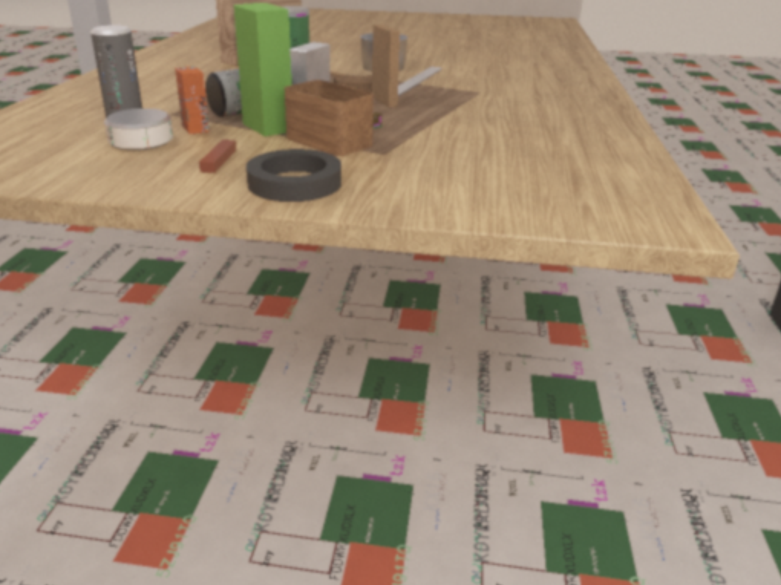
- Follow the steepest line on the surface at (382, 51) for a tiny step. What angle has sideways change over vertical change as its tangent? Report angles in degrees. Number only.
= 0
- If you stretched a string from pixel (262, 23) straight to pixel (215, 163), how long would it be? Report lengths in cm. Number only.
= 20.4
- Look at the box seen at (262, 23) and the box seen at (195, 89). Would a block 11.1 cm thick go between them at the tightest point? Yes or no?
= no
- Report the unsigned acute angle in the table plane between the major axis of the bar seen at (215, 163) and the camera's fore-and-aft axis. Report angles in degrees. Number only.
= 5
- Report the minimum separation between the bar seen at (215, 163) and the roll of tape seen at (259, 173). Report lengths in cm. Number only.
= 4.9
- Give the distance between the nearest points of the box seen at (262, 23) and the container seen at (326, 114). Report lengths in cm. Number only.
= 1.2
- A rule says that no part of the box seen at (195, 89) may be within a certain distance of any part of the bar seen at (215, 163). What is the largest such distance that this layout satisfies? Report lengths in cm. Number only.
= 8.1
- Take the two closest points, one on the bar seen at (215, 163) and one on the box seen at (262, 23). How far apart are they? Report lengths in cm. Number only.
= 6.2
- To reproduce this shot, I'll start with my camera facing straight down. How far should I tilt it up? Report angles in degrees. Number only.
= 59
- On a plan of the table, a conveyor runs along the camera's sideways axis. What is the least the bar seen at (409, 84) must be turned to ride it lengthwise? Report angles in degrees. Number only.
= 67
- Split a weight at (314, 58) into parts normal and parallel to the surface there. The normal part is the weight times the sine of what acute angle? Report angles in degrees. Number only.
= 1
